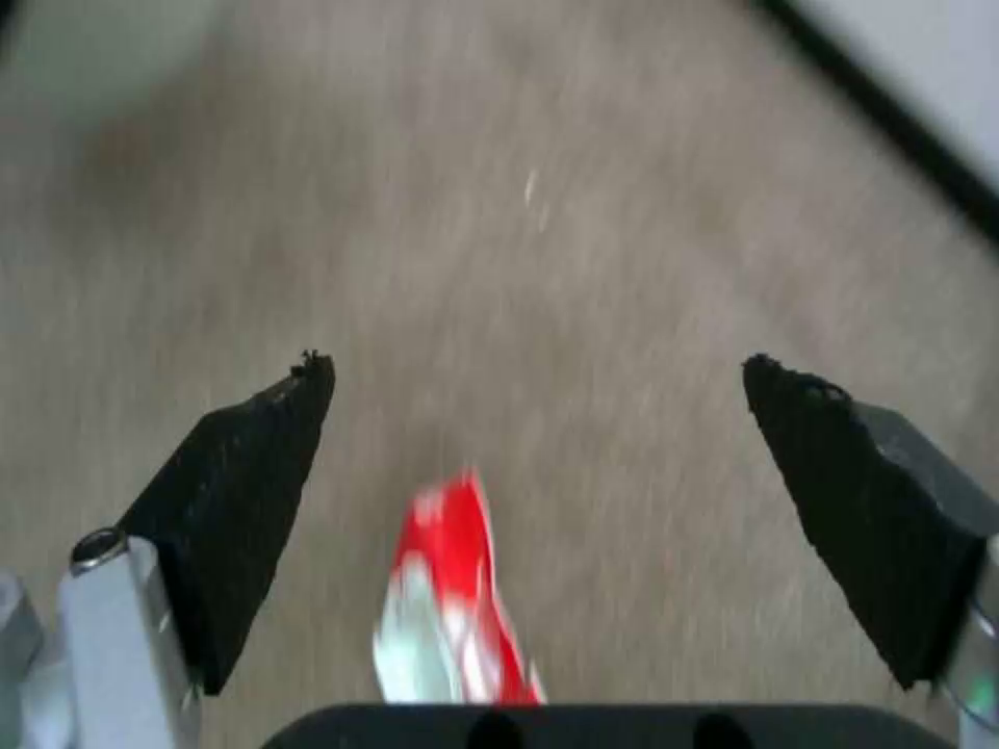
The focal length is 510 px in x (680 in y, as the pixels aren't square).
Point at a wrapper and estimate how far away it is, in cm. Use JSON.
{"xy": [447, 615], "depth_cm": 25.7}
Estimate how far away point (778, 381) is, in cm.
11.4
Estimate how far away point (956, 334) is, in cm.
50.8
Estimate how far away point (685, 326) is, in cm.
43.2
